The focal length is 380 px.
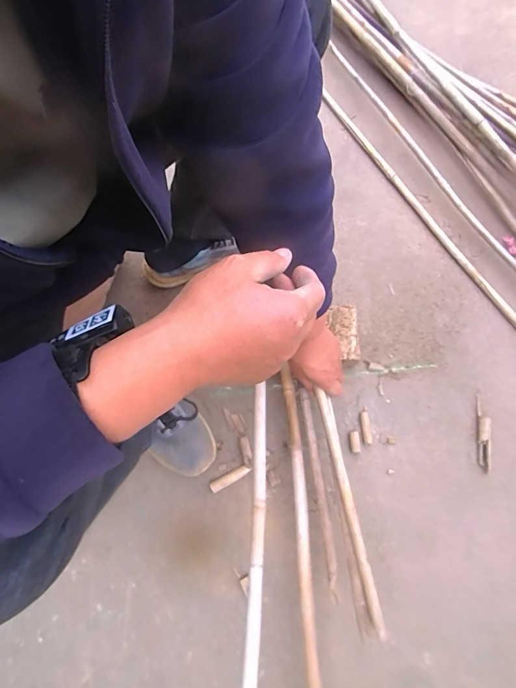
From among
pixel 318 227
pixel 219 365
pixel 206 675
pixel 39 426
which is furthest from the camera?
pixel 206 675

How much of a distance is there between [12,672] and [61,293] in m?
0.635

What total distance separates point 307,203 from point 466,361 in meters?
0.578

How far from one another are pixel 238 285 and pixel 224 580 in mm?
572

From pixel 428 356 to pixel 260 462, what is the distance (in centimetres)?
42.7

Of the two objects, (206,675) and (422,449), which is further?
(422,449)

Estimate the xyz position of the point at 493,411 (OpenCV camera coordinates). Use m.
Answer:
(0.444, 0.127, 0.715)

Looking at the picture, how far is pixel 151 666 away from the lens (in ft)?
1.965

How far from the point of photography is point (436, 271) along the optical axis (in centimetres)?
82.8

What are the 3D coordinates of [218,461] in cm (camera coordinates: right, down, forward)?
(-7.2, 21.5, 69.4)

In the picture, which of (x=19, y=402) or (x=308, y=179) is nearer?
(x=19, y=402)

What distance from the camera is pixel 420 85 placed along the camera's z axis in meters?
0.889

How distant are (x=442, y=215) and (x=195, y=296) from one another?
32.10 inches

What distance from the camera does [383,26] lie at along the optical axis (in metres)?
0.932

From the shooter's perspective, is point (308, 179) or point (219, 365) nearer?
point (219, 365)

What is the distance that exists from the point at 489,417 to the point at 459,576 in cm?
27.7

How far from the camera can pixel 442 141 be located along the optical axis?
0.922 meters

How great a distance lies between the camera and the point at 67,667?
1.966 feet

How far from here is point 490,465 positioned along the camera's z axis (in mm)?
669

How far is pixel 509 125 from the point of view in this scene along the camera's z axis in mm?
864

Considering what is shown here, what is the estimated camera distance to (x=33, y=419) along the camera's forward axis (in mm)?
206

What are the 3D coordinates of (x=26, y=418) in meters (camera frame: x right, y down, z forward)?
(-0.126, 0.040, 0.206)

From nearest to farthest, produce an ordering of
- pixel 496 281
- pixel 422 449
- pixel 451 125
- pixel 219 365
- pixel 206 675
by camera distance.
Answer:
pixel 219 365, pixel 206 675, pixel 422 449, pixel 496 281, pixel 451 125
